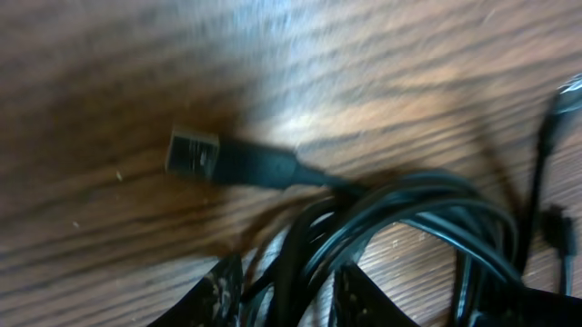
**Question:** From the camera, how far is pixel (1, 156)?
Options: 11.4 cm | 7.8 cm | 5.4 cm | 3.7 cm
**Answer:** 7.8 cm

**Question:** I'm trying to tell which is farther from the camera, pixel (66, 203) or pixel (273, 252).
Options: pixel (273, 252) | pixel (66, 203)
**Answer:** pixel (273, 252)

**Question:** Could you estimate how far pixel (354, 43) is from the camera?
Options: 20.9 cm | 9.5 cm
**Answer:** 9.5 cm

**Question:** Give the depth of pixel (313, 160) relative to the camera.
Options: 10.3 cm | 15.3 cm | 6.9 cm
**Answer:** 10.3 cm

**Question:** How far are pixel (66, 203) and pixel (205, 202) from each other?
Options: 1.1 cm | 1.6 cm | 3.9 cm | 2.5 cm
**Answer:** 3.9 cm

**Question:** Given 10 cm, is pixel (121, 140) nearer the camera than that?
Options: No | Yes
**Answer:** Yes

**Question:** Pixel (273, 252) to pixel (1, 156), how far?
Options: 8.4 cm | 5.2 cm
**Answer:** 8.4 cm

**Question:** Please estimate how far pixel (313, 160) lies from pixel (121, 140).
Options: 3.3 cm | 10.6 cm | 6.0 cm
**Answer:** 6.0 cm

